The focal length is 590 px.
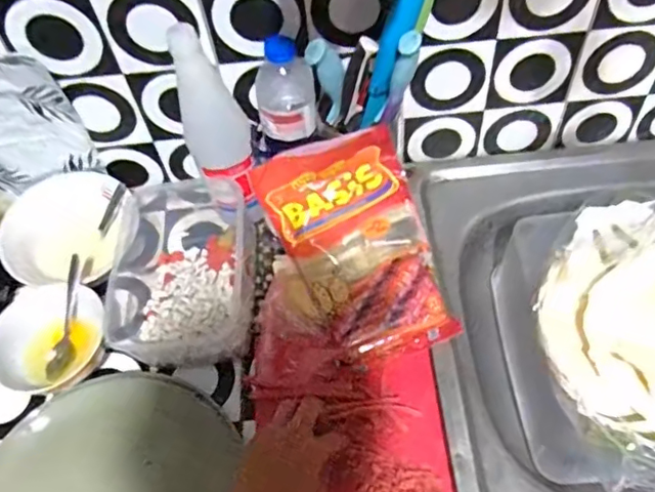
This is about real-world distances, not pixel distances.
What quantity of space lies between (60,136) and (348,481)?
0.491 meters

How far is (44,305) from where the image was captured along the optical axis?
0.659 metres

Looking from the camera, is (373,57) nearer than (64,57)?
Yes

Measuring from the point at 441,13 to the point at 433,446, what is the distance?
16.83 inches

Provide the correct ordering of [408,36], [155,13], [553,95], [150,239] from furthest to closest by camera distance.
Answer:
[150,239], [553,95], [155,13], [408,36]

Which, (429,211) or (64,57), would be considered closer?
(64,57)

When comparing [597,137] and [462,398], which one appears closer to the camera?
[462,398]

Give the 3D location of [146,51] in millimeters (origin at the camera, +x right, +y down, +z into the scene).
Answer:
(-181, -195, 600)

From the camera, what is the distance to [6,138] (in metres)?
0.685

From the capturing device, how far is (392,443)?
0.569 meters

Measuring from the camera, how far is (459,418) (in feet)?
1.868

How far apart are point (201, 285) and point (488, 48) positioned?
0.401 meters

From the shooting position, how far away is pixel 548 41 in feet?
2.014

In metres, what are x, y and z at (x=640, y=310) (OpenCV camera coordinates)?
(0.292, 0.060, 0.535)

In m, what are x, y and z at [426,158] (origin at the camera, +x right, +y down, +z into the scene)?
(0.126, -0.111, 0.742)

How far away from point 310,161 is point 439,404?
0.276m

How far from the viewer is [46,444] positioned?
585 mm

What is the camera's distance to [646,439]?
49.4 centimetres

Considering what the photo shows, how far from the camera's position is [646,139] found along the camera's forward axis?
2.411ft

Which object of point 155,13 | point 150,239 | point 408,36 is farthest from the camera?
point 150,239

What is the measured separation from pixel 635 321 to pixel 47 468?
1.894 ft

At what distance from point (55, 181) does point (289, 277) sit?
0.320 m

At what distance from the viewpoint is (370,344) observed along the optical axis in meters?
0.601
